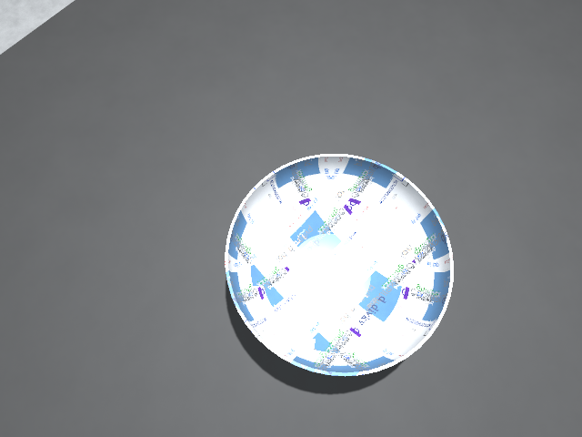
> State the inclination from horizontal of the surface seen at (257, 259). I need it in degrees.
roughly 48 degrees
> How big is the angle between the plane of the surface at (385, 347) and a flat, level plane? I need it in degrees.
roughly 61 degrees
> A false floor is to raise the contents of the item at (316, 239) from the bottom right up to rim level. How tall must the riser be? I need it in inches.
roughly 3.5 inches
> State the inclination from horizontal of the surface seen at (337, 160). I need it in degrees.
roughly 83 degrees
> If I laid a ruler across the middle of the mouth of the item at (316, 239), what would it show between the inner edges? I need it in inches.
roughly 8.7 inches
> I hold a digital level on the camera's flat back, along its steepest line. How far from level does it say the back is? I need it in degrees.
roughly 21 degrees
